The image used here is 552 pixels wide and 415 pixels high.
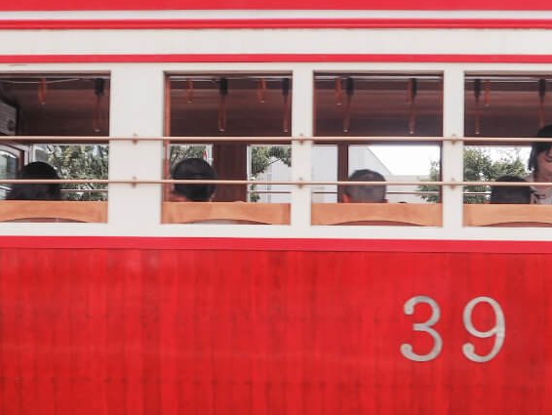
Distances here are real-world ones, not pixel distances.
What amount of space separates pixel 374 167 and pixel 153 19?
5.03 ft

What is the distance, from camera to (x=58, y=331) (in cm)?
502

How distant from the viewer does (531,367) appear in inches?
190

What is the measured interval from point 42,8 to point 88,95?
598 mm

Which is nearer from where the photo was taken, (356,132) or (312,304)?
(312,304)

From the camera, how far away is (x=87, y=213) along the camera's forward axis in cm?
510

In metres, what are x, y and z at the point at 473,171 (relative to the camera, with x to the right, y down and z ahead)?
(1.27, -0.23, 5.81)

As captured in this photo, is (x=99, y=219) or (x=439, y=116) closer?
(x=99, y=219)

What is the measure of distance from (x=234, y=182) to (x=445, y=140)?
119cm

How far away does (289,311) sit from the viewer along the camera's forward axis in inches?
194

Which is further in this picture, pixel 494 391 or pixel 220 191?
pixel 220 191

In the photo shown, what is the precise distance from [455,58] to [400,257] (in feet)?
3.74

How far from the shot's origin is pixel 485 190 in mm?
5098

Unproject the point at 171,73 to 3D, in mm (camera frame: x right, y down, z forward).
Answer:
(-593, -756, 5162)

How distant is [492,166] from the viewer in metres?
5.84

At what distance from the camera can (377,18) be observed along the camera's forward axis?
506 cm

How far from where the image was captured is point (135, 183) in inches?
199

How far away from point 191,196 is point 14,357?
1.35m

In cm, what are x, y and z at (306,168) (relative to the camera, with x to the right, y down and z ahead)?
(17, -21, 498)

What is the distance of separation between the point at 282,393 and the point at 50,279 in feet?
4.69

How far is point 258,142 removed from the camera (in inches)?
206
